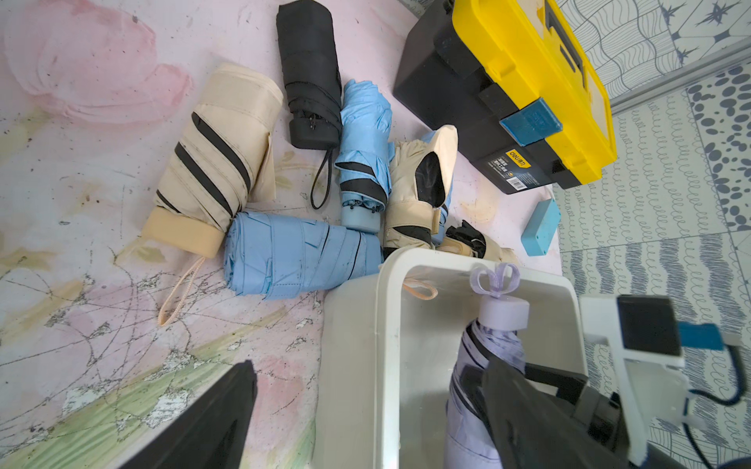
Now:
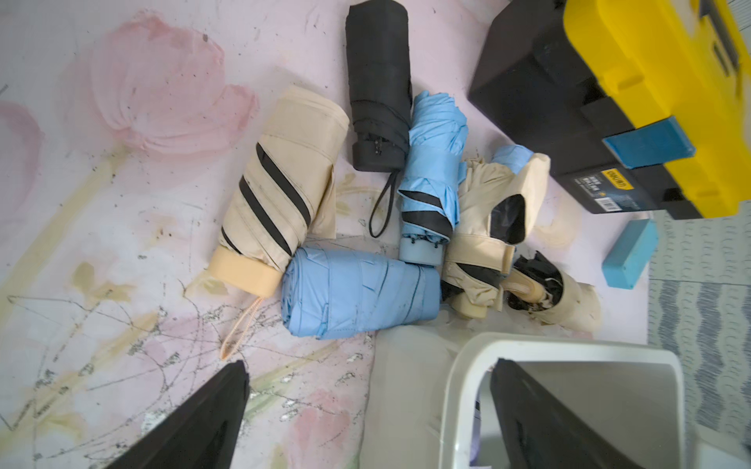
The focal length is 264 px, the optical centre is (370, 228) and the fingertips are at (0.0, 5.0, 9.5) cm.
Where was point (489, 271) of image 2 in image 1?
[421, 229]
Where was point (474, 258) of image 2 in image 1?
[407, 220]
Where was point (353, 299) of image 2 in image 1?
[296, 255]
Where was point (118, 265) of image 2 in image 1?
[34, 231]
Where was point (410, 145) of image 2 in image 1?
[342, 124]
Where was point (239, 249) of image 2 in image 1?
[176, 207]
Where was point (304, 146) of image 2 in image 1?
[240, 112]
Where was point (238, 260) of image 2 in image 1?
[176, 218]
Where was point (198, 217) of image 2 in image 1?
[129, 184]
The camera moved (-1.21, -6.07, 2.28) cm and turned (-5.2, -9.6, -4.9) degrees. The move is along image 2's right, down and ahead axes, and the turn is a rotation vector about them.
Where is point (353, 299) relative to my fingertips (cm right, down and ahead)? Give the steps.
In image 1: (296, 255)
Lens distortion: small
Corrected for the turn = (296, 255) rotated by (5.2, 9.6, 4.9) degrees = (341, 226)
Parallax in y = 226 - 299 = -73 px
Pixels from centre = 226 - 228 = -2 px
Depth = (focal length * move down - pixels from centre * move ahead) / parallax = (264 * (-6.07) - (-2) * 2.28) / (-73) = (-1602.48 - (-4.56)) / (-73) = -1597.92 / (-73) = 21.9 cm
Right of the camera ≈ -1.4 cm
Down from the camera ≈ 5.6 cm
From the fingertips = (right, down, depth) - fingertips = (-1.4, 5.6, 21.9) - (0.0, 5.0, 9.5) = (-1.4, 0.6, 12.4) cm
Between the fingers? no
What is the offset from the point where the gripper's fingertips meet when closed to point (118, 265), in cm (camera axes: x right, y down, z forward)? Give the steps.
In image 1: (34, 231)
Lens distortion: small
Corrected for the turn = (34, 231) rotated by (5.2, 9.6, 4.9) degrees = (130, 186)
Parallax in y = 186 - 265 = -79 px
Pixels from centre = 186 - 228 = -42 px
Depth = (focal length * move down - pixels from centre * move ahead) / parallax = (264 * (-6.07) - (-42) * 2.28) / (-79) = (-1602.48 - (-95.76)) / (-79) = -1506.72 / (-79) = 19.1 cm
Right of the camera ≈ -18.3 cm
Down from the camera ≈ 2.5 cm
From the fingertips = (right, down, depth) - fingertips = (-18.3, 2.5, 19.1) - (0.0, 5.0, 9.5) = (-18.3, -2.5, 9.6) cm
Between the fingers? no
